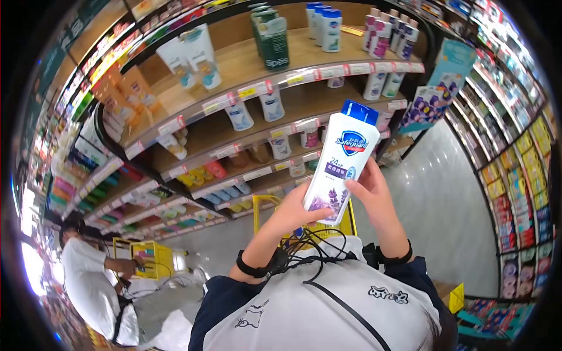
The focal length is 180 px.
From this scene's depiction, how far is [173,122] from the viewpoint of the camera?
16.86 inches

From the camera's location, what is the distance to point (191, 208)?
1121mm

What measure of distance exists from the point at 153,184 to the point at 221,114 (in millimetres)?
450

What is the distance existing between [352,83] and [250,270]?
2.588 feet

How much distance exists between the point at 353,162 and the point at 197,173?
2.417 feet

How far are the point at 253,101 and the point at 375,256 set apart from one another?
645 mm

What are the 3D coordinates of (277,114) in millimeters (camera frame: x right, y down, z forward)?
(-42, -254, 625)

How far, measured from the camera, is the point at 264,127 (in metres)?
0.644

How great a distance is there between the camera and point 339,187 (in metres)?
0.268

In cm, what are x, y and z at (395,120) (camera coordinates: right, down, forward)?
(56.7, -33.5, 78.8)

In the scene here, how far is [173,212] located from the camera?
108.7cm

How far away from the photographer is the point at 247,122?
61.1 cm

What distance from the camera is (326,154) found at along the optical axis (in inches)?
10.17

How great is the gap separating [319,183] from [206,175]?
71.9 centimetres

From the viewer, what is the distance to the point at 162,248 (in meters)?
1.060

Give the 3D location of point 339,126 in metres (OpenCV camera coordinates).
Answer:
(0.072, -0.080, 0.238)

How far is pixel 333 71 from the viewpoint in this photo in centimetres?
43.9
